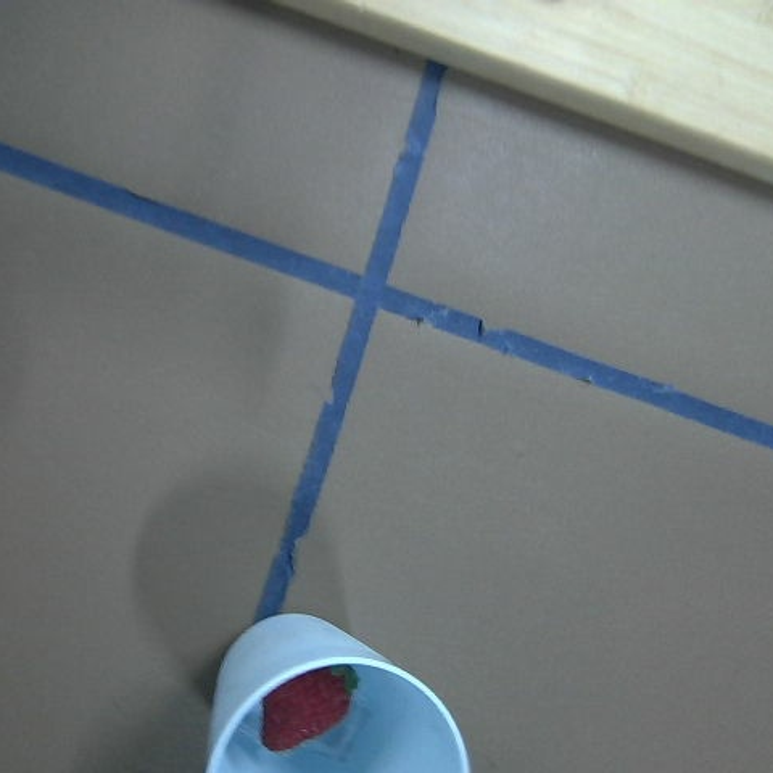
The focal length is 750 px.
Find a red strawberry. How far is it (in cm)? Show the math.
Position in the image: (306, 704)
Edge pixels: (263, 728), (356, 681)
Apparent span = √((356 - 263)² + (728 - 681)²) = 104 px
Actual span ≈ 3.8 cm
Depth = focal length × actual span / apparent span = 750 × 3.8 / 104 = 27.4 cm
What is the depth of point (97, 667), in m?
0.281
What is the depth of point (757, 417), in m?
0.323
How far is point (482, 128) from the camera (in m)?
0.306
